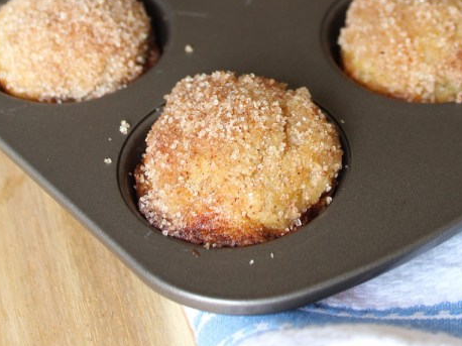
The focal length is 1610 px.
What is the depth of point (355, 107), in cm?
39.5
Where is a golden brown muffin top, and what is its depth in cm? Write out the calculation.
Position in the image: (237, 160)
Opposite edges: (136, 183), (336, 136)
Span in the image = sqrt((336 - 136)**2 + (183 - 136)**2) = 205 px
Real span ~ 4.8 cm
Distance from the camera = focal length * real span / span in the image = 1610 * 4.8 / 205 = 37.7 cm
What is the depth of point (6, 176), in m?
0.405
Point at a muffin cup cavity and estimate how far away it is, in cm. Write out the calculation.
Position in the image: (139, 148)
Opposite edges: (117, 173), (341, 189)
Span in the image = sqrt((341 - 117)**2 + (189 - 173)**2) = 225 px
Real span ~ 5.4 cm
Distance from the camera = focal length * real span / span in the image = 1610 * 5.4 / 225 = 38.6 cm
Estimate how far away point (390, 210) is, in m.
0.369
